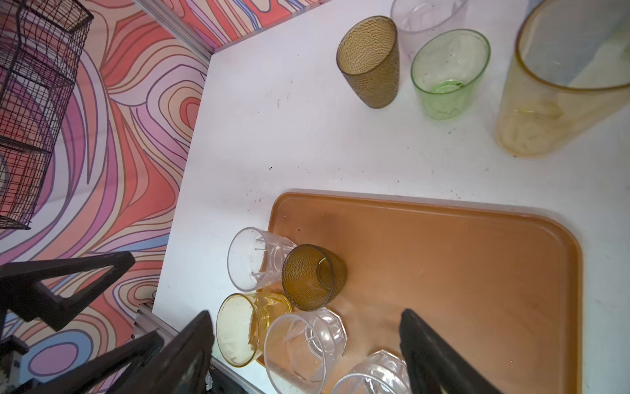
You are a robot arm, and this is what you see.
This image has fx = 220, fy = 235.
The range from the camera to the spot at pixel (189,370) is 3.0 inches.
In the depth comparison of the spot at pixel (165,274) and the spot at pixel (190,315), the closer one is the spot at pixel (190,315).
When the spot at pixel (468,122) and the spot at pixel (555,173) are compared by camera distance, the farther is the spot at pixel (468,122).
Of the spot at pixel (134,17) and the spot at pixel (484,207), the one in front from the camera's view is the spot at pixel (484,207).
